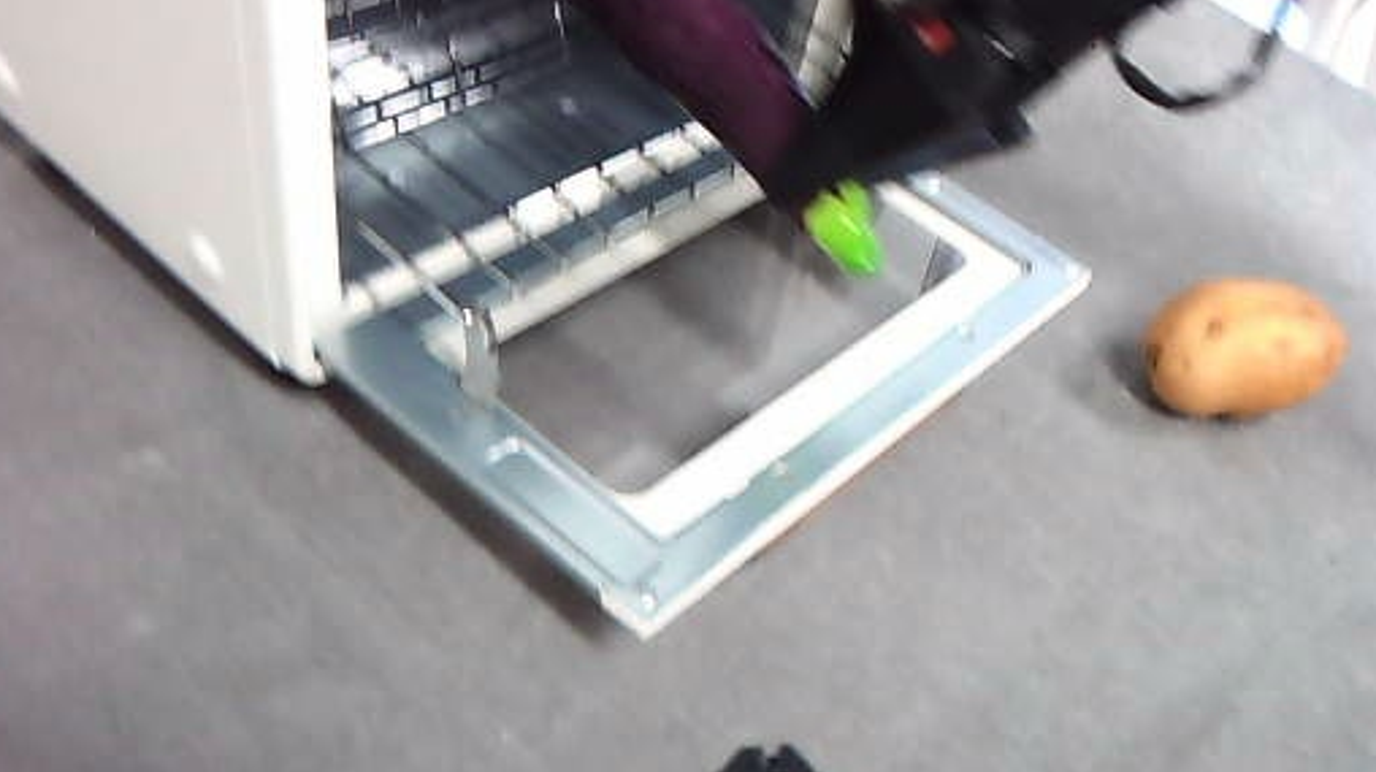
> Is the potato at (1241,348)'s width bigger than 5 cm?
yes
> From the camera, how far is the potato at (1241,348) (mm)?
Close to 541 mm.
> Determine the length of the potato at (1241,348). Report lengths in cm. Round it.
It's 9 cm long.
